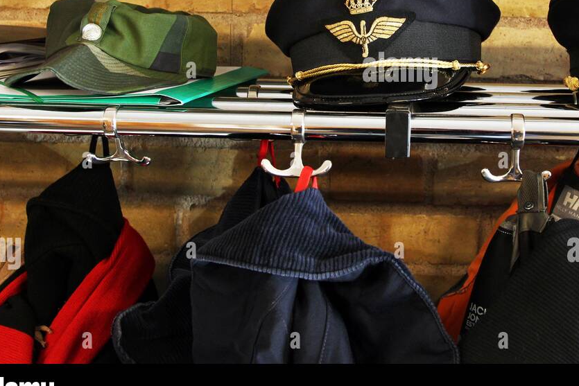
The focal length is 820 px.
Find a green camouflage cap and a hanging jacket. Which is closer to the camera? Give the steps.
Green camouflage cap: pixel (123, 46), depth ≈ 91.9 cm
Hanging jacket: pixel (285, 294), depth ≈ 77.6 cm
Compare the depths: 77.6 < 91.9
Answer: hanging jacket
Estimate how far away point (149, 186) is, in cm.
119.3
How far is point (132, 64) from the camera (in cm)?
92.6
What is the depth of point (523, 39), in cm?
115.6
